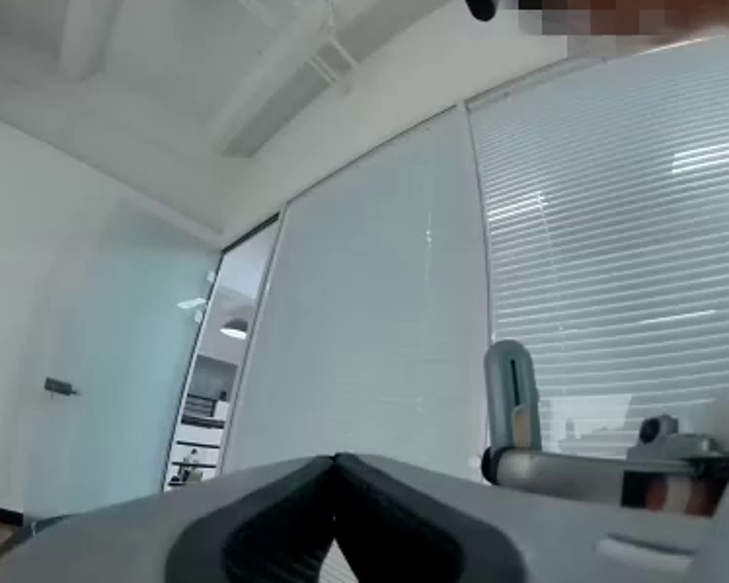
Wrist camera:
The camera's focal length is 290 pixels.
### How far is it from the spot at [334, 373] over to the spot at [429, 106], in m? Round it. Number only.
1.2

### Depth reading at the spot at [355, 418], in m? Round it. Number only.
0.8

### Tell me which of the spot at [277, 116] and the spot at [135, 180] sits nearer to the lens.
spot at [135, 180]

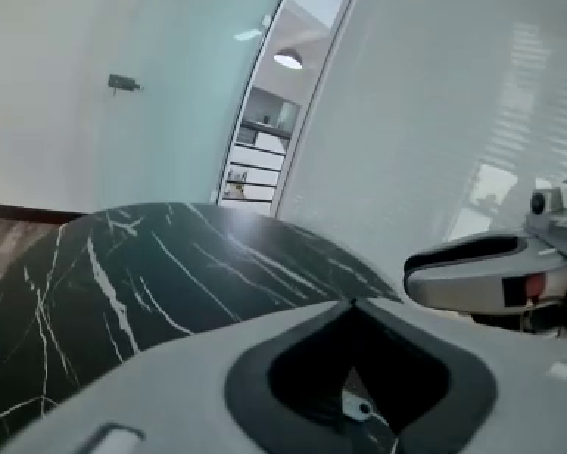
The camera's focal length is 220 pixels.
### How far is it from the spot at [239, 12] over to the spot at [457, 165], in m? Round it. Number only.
1.8

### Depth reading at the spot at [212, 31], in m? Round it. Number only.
1.3

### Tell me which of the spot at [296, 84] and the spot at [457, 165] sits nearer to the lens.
spot at [457, 165]

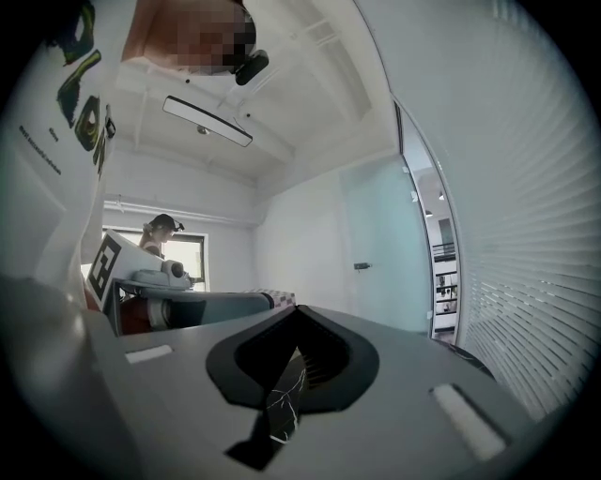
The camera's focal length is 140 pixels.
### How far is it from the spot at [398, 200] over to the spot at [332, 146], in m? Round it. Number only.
1.5

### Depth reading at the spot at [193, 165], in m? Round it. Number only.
2.3

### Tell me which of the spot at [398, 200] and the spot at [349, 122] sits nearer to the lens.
spot at [398, 200]

